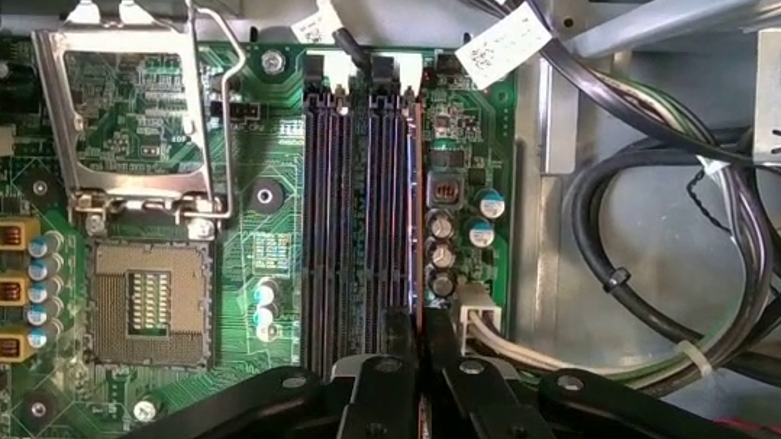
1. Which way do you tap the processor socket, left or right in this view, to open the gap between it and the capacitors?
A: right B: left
B
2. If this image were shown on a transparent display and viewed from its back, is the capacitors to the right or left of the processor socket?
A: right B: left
B
